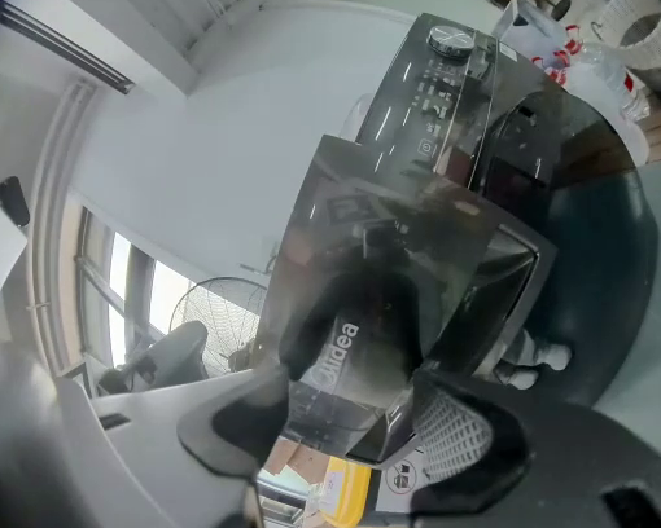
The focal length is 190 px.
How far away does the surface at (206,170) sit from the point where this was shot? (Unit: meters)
Approximately 1.038m.
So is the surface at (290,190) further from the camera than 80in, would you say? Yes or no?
no
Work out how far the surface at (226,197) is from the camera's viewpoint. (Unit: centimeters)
Its depth is about 102.8cm.
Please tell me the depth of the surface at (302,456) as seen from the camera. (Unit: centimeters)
It's roughly 85.4cm from the lens.
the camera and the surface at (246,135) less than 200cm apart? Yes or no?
yes
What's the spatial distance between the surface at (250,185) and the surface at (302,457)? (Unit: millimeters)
About 1589mm.
